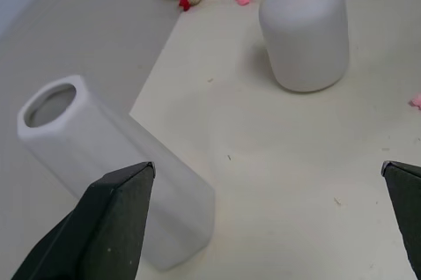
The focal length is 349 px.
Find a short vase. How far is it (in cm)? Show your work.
Location: (303, 29)
Opposite edges: (262, 32), (347, 26)
Apparent size = √((347 − 262)² + (32 − 26)²) = 85 px
Physical size ≈ 7.1 cm
Depth = focal length × physical size ÷ apparent size = 349 × 7.1 ÷ 85 = 29.2 cm
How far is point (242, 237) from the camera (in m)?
0.256
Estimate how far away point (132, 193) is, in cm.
8.5
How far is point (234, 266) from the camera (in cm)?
24.5
